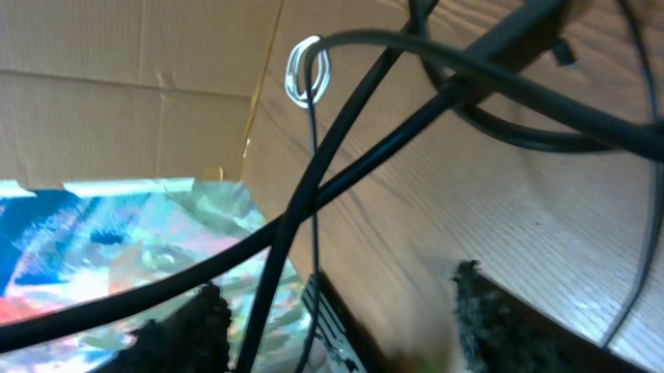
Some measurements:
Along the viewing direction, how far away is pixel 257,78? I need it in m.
0.676 metres.

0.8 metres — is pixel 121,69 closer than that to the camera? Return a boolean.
True

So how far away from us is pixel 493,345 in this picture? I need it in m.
0.065 metres.

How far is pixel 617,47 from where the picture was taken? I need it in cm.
23.2 centimetres.

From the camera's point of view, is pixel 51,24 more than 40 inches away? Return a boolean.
False

